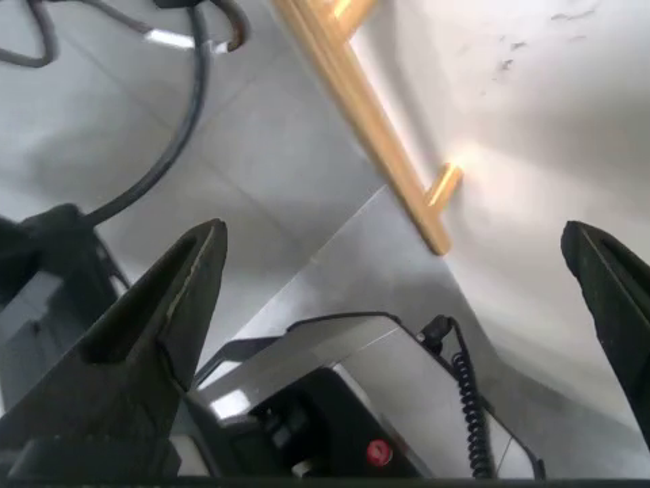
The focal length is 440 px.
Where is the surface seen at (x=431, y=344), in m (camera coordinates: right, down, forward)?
(0.141, 0.133, 0.571)

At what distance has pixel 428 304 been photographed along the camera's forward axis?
82.1cm

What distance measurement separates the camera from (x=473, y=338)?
758mm

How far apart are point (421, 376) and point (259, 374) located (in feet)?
0.749

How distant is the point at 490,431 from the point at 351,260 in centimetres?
52.0

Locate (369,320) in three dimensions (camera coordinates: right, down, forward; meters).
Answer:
(0.061, 0.104, 0.600)

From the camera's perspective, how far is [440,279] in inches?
32.74

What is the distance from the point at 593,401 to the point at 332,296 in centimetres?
50.8

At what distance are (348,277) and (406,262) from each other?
0.129 m

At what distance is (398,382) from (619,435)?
13.78 inches

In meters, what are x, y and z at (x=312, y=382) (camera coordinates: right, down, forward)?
(-0.016, 0.186, 0.596)

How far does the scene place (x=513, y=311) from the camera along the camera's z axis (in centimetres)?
73.9

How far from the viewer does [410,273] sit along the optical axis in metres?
0.866

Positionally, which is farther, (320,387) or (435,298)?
(435,298)

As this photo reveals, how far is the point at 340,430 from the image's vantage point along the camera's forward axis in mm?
555

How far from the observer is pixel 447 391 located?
0.527 meters

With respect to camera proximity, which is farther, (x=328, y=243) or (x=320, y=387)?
(x=328, y=243)

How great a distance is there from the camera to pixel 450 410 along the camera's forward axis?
0.518 m

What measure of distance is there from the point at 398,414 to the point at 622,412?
0.358 m

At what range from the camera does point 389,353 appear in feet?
1.866
